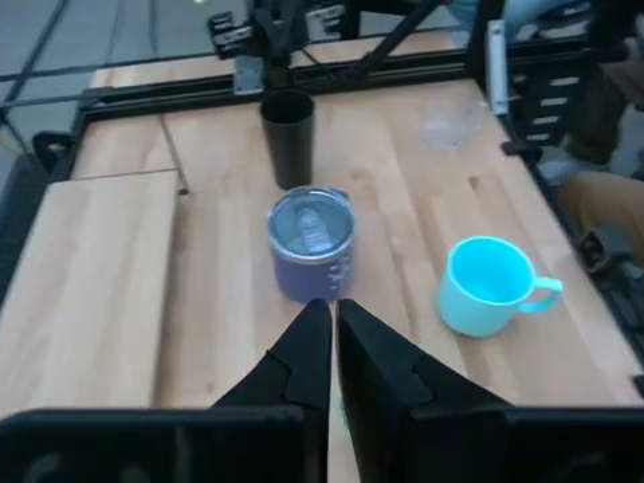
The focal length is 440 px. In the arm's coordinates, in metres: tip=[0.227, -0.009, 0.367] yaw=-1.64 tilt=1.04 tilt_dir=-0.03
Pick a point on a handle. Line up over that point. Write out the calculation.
Handle: pixel (545, 283)
Going straight down, the gripper lands: below the picture
Error right in the picture ~ 0.231 m
Error up in the picture ~ 0.200 m
Picture right, in the arm's axes = (cos(yaw), sin(yaw)) = (cos(-1.64), sin(-1.64)) = (-0.069, -0.998)
Picture up, in the arm's axes = (-sin(yaw), cos(yaw)) = (0.998, -0.069)
Move = error right * picture right + error up * picture up = 0.231 * (-0.069, -0.998) + 0.200 * (0.998, -0.069) = (0.184, -0.244) m
Goal = tip + move = (0.227, -0.009) + (0.184, -0.244) = (0.411, -0.253) m
Length of the move = sqrt(0.184**2 + (-0.244)**2) = 0.306 m
Lined up before moving (within 0.02 m)? 0.306 >= 0.02, so no
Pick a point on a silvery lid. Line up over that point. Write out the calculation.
Silvery lid: pixel (311, 220)
Going straight down, the gripper lands: below the picture
Error right in the picture ~ -0.008 m
Error up in the picture ~ 0.279 m
Picture right, in the arm's axes = (cos(yaw), sin(yaw)) = (cos(-1.64), sin(-1.64)) = (-0.069, -0.998)
Picture up, in the arm's axes = (-sin(yaw), cos(yaw)) = (0.998, -0.069)
Move = error right * picture right + error up * picture up = -0.008 * (-0.069, -0.998) + 0.279 * (0.998, -0.069) = (0.279, -0.011) m
Goal = tip + move = (0.227, -0.009) + (0.279, -0.011) = (0.506, -0.020) m
Length of the move = sqrt(0.279**2 + (-0.011)**2) = 0.279 m
Lined up before moving (within 0.02 m)? 0.279 >= 0.02, so no
